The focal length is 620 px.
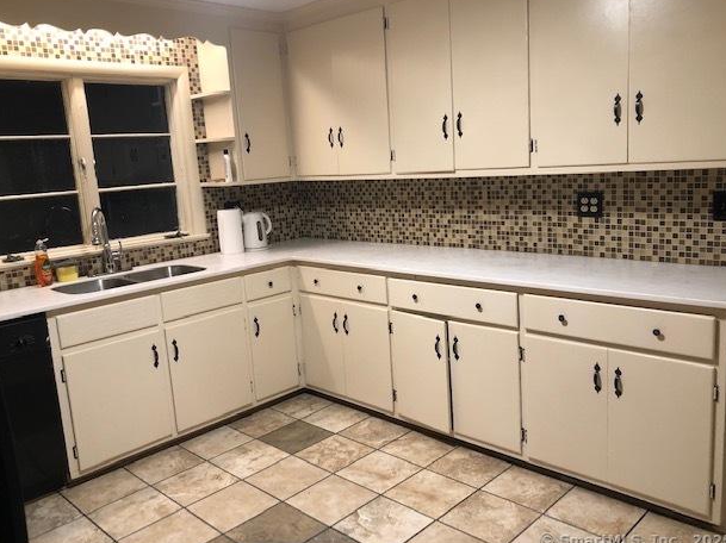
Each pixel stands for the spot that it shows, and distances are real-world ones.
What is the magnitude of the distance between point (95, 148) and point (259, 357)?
1533 mm

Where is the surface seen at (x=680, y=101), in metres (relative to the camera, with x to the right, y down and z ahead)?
(1.23, -0.66, 2.42)

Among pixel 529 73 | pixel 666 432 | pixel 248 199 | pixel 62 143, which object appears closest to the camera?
pixel 666 432

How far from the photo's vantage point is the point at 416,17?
10.6 ft

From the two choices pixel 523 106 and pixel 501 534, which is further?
pixel 523 106

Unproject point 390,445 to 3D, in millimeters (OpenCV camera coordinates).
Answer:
(138, 881, 3145)

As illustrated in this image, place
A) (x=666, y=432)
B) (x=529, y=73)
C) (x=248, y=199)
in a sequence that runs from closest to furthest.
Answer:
1. (x=666, y=432)
2. (x=529, y=73)
3. (x=248, y=199)

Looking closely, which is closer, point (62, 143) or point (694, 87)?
point (694, 87)

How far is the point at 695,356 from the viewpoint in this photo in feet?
7.13

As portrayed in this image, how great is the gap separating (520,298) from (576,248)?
25.9 inches

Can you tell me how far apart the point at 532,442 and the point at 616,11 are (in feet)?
6.02

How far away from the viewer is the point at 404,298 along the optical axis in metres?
3.14

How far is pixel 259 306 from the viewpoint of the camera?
3581 millimetres

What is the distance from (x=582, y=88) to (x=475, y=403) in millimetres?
1486

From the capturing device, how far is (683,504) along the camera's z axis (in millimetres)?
2300

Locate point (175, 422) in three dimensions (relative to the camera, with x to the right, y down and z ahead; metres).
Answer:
(-0.98, 0.79, 3.25)

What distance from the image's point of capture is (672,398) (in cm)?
226

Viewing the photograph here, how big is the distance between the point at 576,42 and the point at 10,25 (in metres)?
2.61

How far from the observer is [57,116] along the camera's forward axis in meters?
3.43

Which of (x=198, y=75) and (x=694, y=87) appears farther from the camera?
(x=198, y=75)

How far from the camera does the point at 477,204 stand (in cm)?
350

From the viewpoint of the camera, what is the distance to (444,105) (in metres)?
3.21

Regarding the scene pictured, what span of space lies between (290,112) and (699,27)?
2.45m
